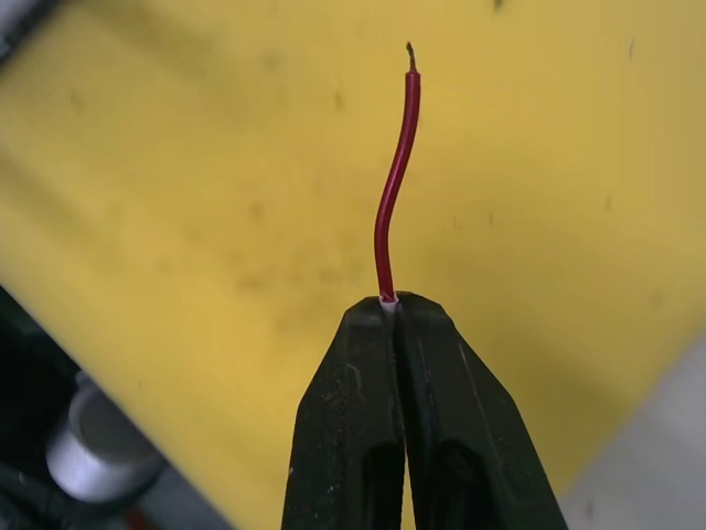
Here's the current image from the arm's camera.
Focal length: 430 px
**For this image, determine the depth of the point at (x=313, y=75). I need it in cm. Number only.**
17.1

**Give an estimate of the distance between the point at (x=313, y=75) and the point at (x=289, y=170). I need it in cm. Number only.**
3.9

**For this image, determine the depth of the point at (x=263, y=240). I need it in cm. Number only.**
17.1

**Report the point-to-point distance between the point at (x=149, y=278) and the point at (x=656, y=293). I need it in cm. Number only.**
19.5

**Estimate the distance that separates the point at (x=263, y=240) and the point at (x=160, y=269). I need it in cm. Number only.**
4.5

**Guess how far the point at (x=289, y=170) is from the lens. I need it in cm. Number only.**
17.1

**Quick one: depth of the point at (x=656, y=293)? I need it in cm. Number only.**
15.5

